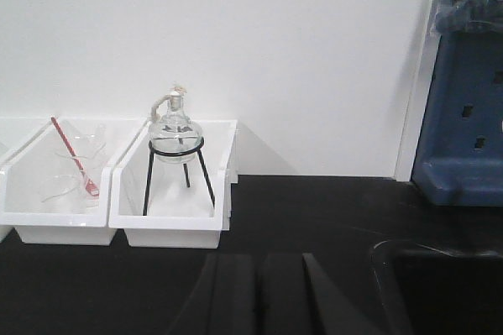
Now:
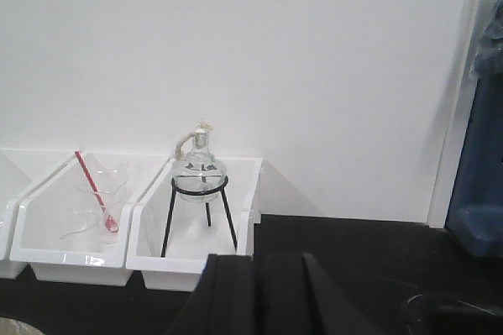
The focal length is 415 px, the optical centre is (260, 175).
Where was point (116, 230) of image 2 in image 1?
[97, 193]
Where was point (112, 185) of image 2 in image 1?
[90, 150]
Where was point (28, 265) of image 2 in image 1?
[13, 228]
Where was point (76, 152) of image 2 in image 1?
[53, 118]
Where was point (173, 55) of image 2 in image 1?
[144, 18]
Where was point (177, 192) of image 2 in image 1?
[155, 154]
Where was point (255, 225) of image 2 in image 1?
[232, 185]
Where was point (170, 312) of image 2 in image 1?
[153, 266]
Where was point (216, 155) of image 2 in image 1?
[191, 117]
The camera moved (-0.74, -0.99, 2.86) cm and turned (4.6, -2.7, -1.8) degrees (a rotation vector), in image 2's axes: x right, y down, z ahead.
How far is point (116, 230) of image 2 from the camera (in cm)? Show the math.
Match in image 1: (97, 193)
Lens distortion: small
Corrected for the turn = (97, 193) rotated by (-4.6, 2.7, 1.8) degrees = (117, 221)
Disparity in y = 221 − 230 = -9 px, too small to triangulate
Depth ≈ 69.3 cm
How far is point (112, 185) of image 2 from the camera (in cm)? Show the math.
Match in image 1: (90, 150)
Lens distortion: small
Corrected for the turn = (90, 150) rotated by (-4.6, 2.7, 1.8) degrees = (113, 179)
Disparity in y = 179 − 185 = -6 px, too small to triangulate
Depth ≈ 71.6 cm
